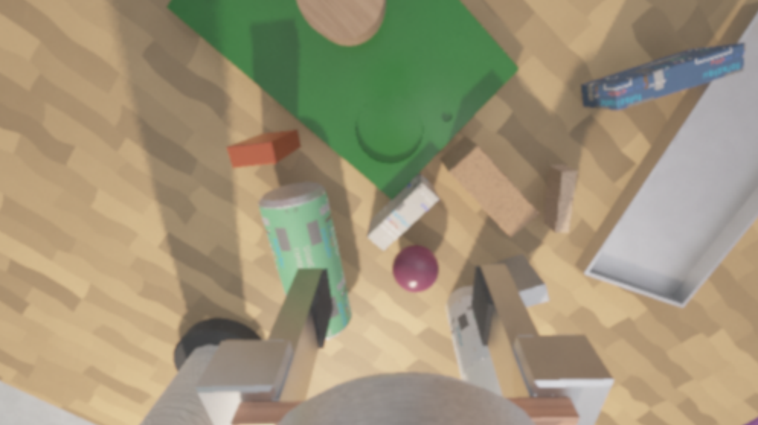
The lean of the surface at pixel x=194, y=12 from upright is 90°.
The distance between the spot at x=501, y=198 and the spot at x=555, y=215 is 6.7 centimeters.
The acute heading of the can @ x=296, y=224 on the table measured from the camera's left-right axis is 82°.
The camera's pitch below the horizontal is 68°.
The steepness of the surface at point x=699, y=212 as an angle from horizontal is 0°.
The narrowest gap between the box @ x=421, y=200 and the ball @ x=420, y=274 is 1.6 centimeters.
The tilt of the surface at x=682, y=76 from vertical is 90°.
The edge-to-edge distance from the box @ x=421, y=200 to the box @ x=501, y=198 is 2.0 centimeters.
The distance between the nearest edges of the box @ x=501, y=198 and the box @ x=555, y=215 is 2.5 centimeters.
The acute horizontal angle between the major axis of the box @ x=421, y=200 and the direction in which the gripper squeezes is 44°.
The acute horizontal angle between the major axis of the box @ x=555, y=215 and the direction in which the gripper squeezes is 88°.
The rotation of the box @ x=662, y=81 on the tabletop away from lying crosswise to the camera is 19°.
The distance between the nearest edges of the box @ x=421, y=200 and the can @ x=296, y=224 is 2.8 centimeters.
